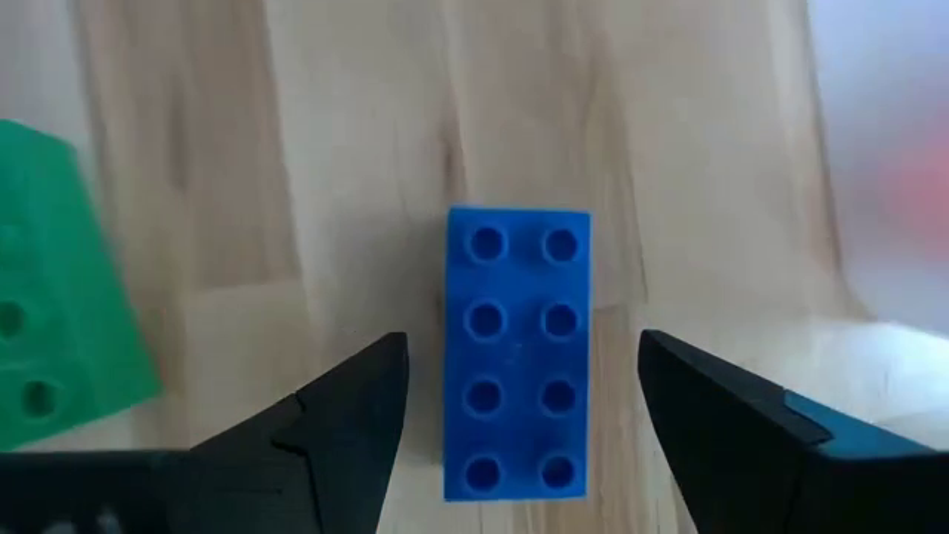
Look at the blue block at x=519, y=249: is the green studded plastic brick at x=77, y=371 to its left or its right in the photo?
left
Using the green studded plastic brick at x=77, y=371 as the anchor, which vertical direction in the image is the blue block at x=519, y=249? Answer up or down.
up
